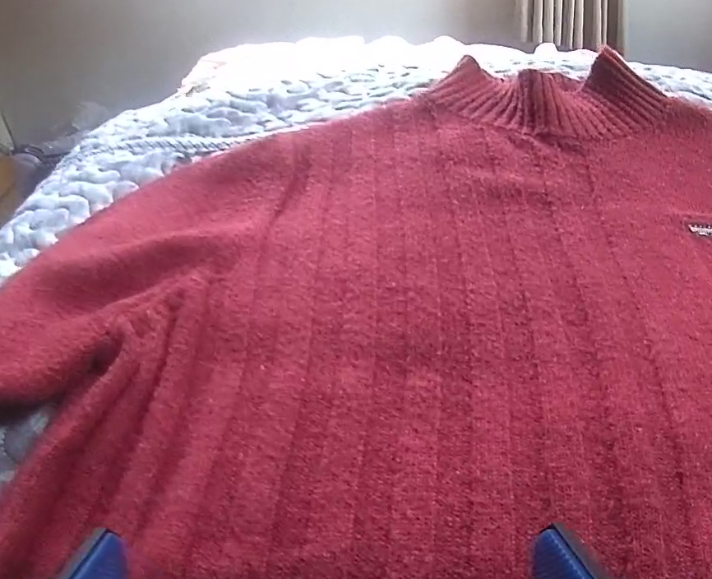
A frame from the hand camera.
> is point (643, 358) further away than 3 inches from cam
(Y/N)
Y
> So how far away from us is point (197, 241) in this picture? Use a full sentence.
The distance between the lens and point (197, 241) is 9 inches.
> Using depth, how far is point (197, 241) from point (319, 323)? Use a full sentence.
Between point (197, 241) and point (319, 323), the distance is 3 inches.
